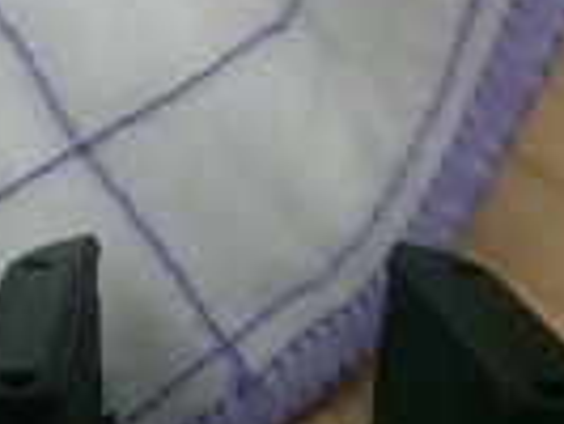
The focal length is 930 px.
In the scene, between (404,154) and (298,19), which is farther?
(298,19)

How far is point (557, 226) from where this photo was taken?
5.11 inches

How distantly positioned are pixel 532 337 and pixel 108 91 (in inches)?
2.85

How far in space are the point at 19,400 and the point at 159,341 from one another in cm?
4.2

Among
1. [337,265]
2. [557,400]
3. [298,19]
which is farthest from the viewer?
[298,19]

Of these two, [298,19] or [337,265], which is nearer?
[337,265]

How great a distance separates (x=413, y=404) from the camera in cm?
8.8

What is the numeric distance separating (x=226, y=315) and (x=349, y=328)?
19mm

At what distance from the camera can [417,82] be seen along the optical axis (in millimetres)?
112

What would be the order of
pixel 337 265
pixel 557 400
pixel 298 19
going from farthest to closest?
pixel 298 19 > pixel 337 265 > pixel 557 400

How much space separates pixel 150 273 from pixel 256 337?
1.5 centimetres

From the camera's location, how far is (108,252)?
4.44 inches

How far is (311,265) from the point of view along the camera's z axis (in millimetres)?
105

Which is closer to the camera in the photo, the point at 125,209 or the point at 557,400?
the point at 557,400

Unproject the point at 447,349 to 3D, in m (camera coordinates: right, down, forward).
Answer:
(0.014, 0.012, 0.082)

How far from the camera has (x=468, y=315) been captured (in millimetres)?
83

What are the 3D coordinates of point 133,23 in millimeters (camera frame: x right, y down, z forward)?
(-22, -27, 135)

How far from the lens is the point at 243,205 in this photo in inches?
4.87

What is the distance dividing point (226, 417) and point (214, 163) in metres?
0.035

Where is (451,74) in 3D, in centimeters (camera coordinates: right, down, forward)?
(1.9, -1.5, 10.9)

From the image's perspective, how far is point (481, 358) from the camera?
0.076 meters

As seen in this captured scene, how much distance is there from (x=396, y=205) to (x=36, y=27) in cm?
6.0

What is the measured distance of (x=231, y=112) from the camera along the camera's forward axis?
0.130 m
